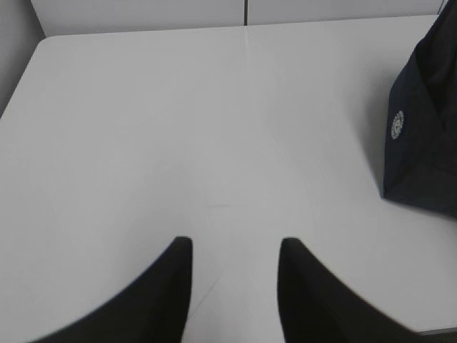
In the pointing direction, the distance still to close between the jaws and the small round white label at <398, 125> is 307 mm.
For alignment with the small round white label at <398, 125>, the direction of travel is right.
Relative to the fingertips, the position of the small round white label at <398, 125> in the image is higher.
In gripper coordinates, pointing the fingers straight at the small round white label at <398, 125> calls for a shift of 196 mm right and 36 mm down.
